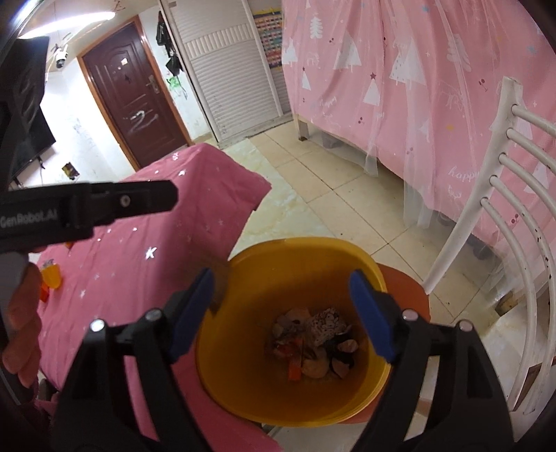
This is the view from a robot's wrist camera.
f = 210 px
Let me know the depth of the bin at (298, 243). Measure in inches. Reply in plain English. The estimated depth of the bin at (298, 243) from the camera is 10.8 in.
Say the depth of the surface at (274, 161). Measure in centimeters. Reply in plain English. The depth of the surface at (274, 161) is 169.9 cm.
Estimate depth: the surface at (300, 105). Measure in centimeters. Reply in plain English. The camera sees the surface at (300, 105) at a depth of 149.8 cm.
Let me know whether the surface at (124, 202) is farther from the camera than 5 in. no
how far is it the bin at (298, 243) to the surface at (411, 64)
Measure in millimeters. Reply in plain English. distance from the bin at (298, 243) to the surface at (411, 64) is roughly 911 mm
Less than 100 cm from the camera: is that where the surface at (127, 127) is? no
